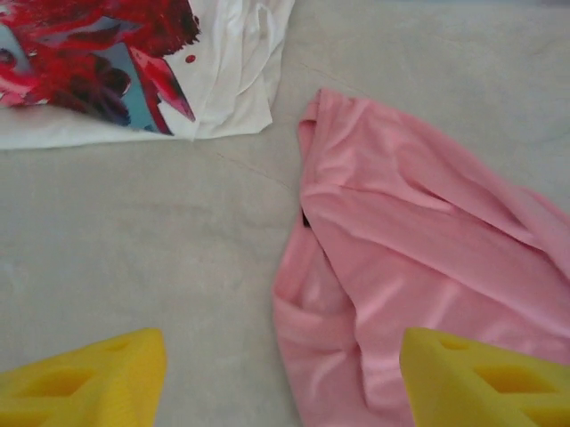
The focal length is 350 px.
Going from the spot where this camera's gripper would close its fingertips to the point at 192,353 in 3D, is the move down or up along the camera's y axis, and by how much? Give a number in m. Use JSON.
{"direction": "down", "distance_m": 0.064}

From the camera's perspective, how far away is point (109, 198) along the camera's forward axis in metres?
0.285

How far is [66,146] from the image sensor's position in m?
0.295

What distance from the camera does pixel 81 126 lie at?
285 mm

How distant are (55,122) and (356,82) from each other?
0.258m

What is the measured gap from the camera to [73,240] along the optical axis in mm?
275

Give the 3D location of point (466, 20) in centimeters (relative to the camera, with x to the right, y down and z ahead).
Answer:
(17.9, -18.7, 33.2)

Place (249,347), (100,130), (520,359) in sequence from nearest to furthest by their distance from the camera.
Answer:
(520,359) < (249,347) < (100,130)

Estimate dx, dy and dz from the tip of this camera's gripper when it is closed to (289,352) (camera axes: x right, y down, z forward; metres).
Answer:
(0.006, 0.063, 0.154)

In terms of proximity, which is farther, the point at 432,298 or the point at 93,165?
the point at 93,165

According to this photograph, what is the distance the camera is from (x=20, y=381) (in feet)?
0.213

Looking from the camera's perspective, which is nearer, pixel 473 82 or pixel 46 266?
pixel 46 266

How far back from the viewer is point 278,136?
0.299 m

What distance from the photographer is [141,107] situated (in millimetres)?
261

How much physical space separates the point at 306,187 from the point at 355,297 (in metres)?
0.094

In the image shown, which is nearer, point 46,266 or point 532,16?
point 46,266

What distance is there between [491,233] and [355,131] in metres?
0.135

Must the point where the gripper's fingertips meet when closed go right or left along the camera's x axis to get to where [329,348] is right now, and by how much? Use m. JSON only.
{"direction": "right", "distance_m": 0.035}

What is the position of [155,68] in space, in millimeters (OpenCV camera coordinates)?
(-98, -116, 274)

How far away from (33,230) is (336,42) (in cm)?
31.0

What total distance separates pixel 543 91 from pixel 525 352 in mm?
225

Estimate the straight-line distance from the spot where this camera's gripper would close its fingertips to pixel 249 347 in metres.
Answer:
0.169

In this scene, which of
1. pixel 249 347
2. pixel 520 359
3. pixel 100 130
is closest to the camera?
pixel 520 359

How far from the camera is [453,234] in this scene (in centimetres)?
27.0

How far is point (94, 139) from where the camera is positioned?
291 mm

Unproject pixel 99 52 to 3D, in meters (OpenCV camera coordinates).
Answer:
(-0.144, -0.129, 0.275)

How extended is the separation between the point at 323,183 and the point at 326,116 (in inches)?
2.45
